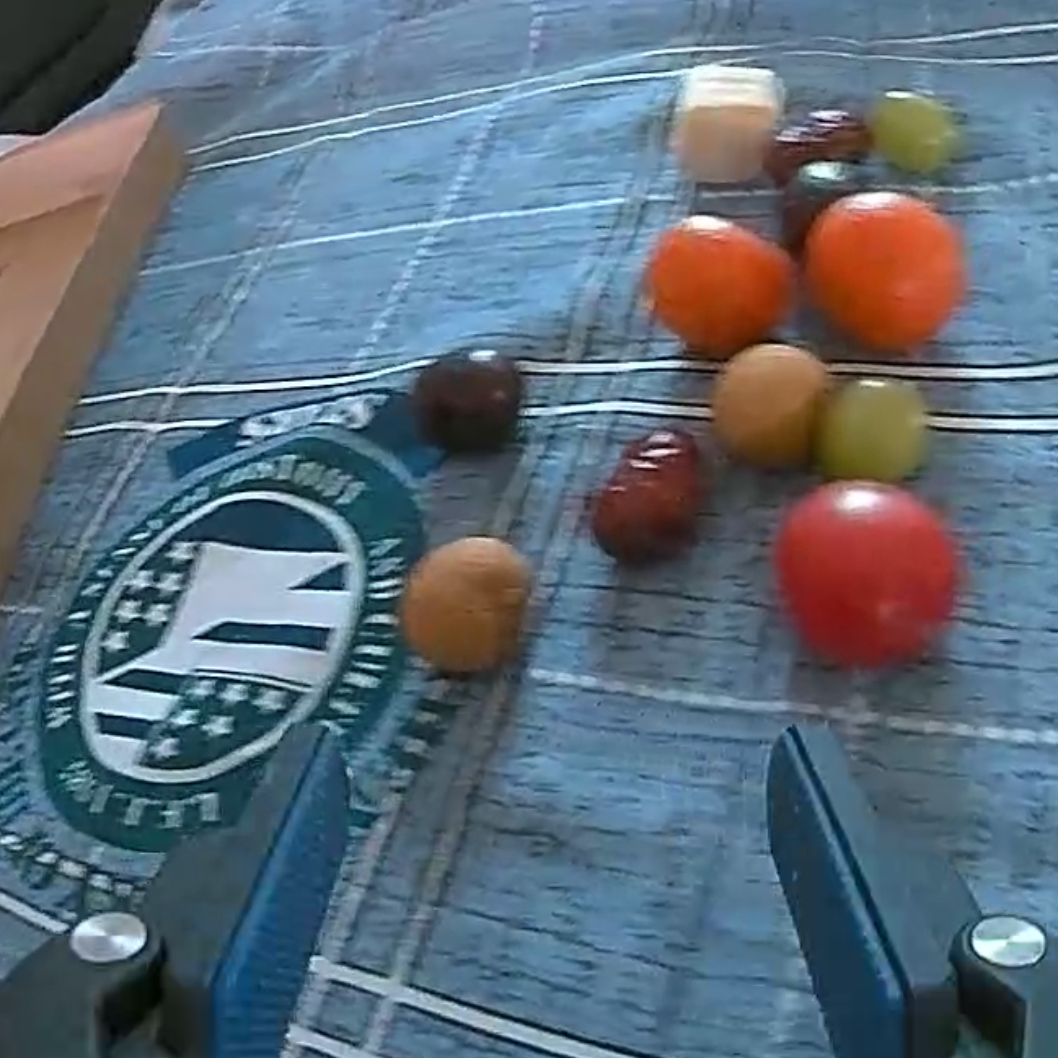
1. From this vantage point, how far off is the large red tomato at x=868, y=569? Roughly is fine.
0.16 metres
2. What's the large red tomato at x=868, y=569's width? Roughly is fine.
0.03 metres
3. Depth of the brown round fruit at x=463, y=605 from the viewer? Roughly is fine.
0.19 metres
